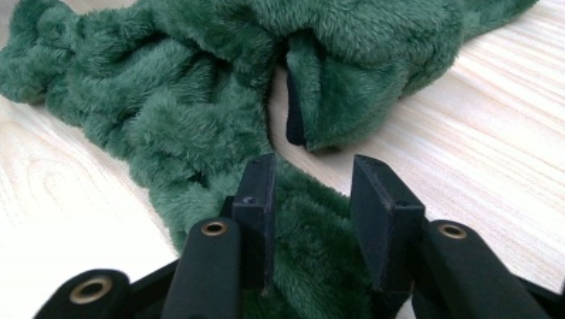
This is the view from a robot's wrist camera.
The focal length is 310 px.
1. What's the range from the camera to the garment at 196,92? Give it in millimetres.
approx. 139 mm
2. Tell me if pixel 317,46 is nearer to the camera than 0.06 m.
no
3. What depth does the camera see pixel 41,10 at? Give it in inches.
approx. 6.3 in
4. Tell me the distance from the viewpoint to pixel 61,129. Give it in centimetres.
approx. 16.6 cm
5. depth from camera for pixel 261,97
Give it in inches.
approx. 5.9 in
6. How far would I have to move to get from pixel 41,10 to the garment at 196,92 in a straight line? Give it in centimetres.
approx. 10.3 cm
